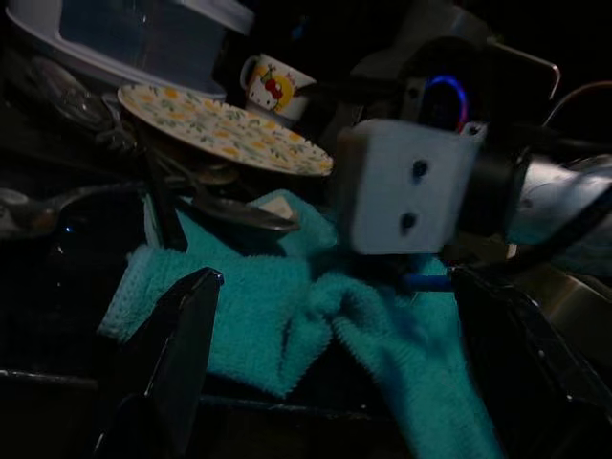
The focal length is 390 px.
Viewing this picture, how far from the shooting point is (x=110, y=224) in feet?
0.626

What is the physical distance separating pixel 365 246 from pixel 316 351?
4.5 cm

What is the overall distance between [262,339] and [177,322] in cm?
7.5

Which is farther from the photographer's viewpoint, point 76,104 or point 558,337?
point 76,104

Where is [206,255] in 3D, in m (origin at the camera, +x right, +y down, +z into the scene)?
(-0.053, 0.015, 0.192)

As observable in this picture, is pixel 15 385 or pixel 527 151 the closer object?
pixel 15 385

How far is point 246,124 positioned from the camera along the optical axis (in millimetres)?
420

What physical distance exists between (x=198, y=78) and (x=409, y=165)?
420 mm

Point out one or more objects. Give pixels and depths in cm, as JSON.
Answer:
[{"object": "cartoon mug", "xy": [278, 84], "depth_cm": 51.0}]

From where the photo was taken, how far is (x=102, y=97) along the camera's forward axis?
1.146 feet

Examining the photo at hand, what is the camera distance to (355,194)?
14.6 cm

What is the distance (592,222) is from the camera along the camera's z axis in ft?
0.493

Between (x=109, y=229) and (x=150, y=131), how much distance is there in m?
0.126

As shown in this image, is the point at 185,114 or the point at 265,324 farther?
the point at 185,114

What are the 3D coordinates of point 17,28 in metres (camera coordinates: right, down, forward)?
(-0.297, -0.199, 0.386)

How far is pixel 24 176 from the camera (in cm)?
20.9

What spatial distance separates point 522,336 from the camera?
3.01 inches

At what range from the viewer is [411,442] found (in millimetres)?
147
